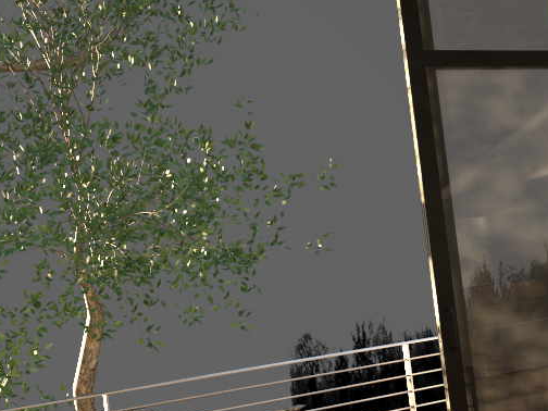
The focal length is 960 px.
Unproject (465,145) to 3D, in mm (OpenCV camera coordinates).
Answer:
(793, -248, 4013)

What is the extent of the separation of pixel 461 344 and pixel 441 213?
21.0 inches

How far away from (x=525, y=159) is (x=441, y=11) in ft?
2.39

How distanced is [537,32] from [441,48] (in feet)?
1.78

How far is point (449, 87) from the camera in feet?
13.2

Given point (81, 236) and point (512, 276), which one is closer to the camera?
point (512, 276)

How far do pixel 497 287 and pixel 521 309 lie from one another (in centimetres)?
15

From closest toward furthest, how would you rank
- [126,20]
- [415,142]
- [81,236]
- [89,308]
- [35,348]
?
[415,142] < [81,236] < [35,348] < [126,20] < [89,308]

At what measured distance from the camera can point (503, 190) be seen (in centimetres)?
408

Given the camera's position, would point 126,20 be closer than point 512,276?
No

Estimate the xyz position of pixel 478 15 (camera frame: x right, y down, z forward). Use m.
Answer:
(0.87, -0.80, 4.13)

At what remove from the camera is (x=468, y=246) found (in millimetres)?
3961

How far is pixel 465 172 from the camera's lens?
3998mm

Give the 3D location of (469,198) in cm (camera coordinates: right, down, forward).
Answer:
(80, -3, 399)

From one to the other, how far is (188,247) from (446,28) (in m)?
4.58

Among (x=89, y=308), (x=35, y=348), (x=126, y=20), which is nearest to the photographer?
(x=35, y=348)

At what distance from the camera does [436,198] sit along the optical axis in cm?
390

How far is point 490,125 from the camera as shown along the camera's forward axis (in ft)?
13.4

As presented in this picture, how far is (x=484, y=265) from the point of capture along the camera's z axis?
13.1ft

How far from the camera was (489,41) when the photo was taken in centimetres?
414

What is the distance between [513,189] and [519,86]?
455mm

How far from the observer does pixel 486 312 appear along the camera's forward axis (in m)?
3.97

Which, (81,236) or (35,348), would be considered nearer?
(81,236)
